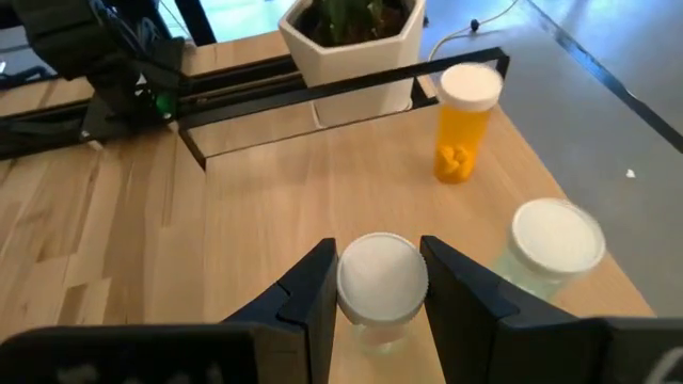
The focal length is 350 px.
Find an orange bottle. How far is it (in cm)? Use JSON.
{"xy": [465, 122], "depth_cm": 16.0}
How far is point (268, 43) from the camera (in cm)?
56.4
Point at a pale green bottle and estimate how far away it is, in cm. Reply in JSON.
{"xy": [553, 248], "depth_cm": 10.1}
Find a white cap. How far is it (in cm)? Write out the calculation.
Location: (354, 280)
Endpoints: (382, 233), (382, 324)
Size in pixels = 324 - 233 = 91 px
Real size ≈ 2.5 cm
Depth = focal length * real size / size in pixels = 350 * 2.5 / 91 = 9.6 cm
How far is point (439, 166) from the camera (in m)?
0.19
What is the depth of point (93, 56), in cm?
38.6
